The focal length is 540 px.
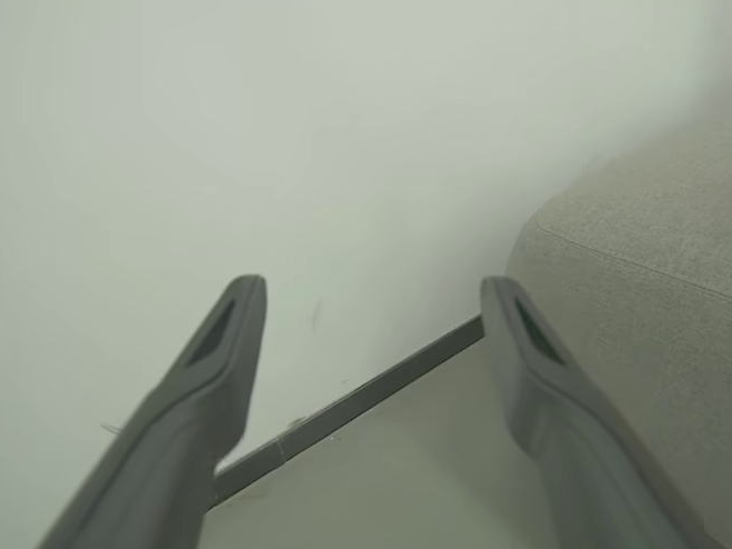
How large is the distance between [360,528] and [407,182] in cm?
45.9

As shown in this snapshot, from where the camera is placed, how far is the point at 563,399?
2.80 inches

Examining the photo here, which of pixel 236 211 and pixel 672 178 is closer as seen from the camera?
pixel 672 178

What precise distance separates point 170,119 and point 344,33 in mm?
226

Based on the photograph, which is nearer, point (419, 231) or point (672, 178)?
point (672, 178)

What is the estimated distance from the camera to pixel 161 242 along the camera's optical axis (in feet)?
2.01

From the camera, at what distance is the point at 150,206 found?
0.59m

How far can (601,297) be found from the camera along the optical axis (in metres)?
0.49

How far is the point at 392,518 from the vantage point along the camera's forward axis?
2.282 ft

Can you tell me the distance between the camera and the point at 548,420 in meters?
0.07

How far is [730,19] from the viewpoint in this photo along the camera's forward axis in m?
1.01

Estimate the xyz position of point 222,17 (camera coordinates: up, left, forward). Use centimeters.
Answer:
(27.0, 15.0, 55.9)

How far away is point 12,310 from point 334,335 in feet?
1.29

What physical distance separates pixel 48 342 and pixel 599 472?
64.1 centimetres

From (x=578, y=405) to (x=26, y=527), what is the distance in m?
0.76

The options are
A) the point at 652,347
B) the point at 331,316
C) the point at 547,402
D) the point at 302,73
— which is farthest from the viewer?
the point at 331,316

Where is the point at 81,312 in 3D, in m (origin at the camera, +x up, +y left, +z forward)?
(-0.041, 0.307, 0.594)

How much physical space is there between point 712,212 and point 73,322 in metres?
0.64

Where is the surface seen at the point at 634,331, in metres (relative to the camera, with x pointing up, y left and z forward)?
(-0.050, -0.234, 0.463)

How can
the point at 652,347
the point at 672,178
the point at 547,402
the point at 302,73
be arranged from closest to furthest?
the point at 547,402, the point at 652,347, the point at 672,178, the point at 302,73

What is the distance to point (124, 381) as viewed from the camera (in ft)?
2.12

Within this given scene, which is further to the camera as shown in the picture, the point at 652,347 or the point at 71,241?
the point at 71,241

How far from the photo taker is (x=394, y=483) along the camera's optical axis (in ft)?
2.42
